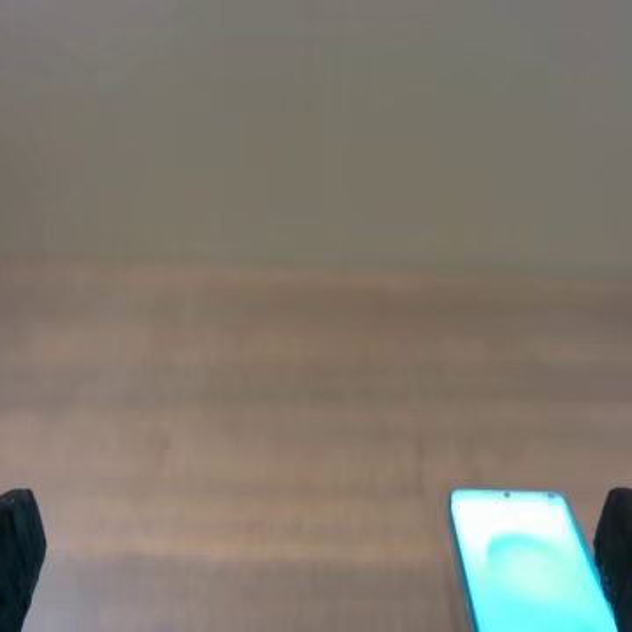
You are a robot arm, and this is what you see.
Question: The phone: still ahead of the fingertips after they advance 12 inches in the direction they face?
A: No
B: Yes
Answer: A

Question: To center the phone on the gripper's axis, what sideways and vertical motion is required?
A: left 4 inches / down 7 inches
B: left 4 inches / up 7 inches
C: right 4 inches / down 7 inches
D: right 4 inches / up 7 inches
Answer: C

